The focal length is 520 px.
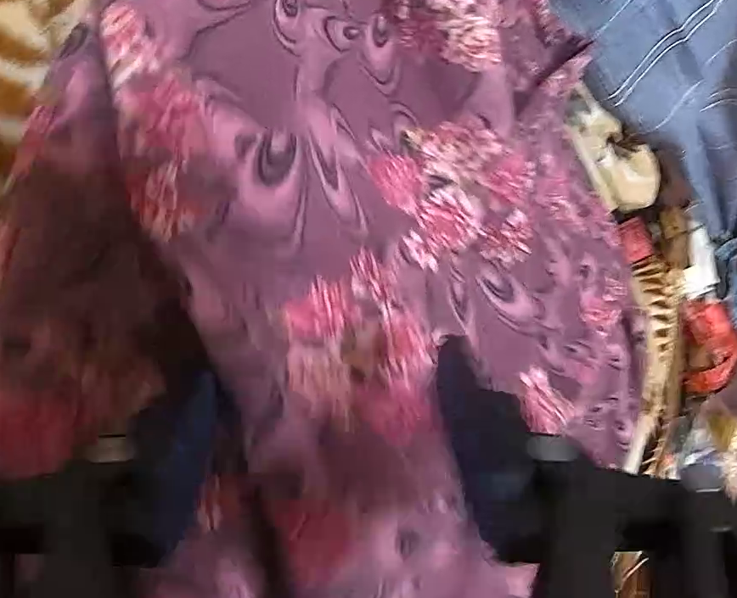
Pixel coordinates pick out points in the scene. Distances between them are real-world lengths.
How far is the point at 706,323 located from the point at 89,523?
799mm

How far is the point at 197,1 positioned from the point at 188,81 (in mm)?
25

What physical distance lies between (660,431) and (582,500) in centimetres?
55.7

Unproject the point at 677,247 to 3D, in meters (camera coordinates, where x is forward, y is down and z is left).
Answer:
(0.565, -0.049, -0.384)

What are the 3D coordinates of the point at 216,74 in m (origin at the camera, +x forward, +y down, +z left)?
(0.107, -0.050, 0.034)

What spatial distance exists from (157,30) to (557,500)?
12.0cm

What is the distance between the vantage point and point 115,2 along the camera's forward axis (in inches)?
3.63

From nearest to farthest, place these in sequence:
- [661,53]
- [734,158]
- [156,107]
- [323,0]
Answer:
[156,107], [323,0], [661,53], [734,158]

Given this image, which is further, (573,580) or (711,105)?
(711,105)

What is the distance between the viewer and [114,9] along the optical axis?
0.302 ft

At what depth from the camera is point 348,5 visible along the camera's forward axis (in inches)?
6.28

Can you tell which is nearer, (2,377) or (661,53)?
(2,377)

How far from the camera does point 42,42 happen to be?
10.4cm

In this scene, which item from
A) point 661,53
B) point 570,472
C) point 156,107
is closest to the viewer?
point 570,472

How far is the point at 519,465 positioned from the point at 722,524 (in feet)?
0.12

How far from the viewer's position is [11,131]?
0.10 metres

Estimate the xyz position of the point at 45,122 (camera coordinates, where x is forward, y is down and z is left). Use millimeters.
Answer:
(100, -39, 76)

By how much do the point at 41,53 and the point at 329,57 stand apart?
0.275 feet

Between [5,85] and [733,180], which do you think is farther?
[733,180]

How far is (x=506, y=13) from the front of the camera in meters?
0.30

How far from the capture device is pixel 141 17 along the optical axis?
0.314ft

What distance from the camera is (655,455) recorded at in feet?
1.67

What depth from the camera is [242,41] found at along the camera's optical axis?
0.11 m
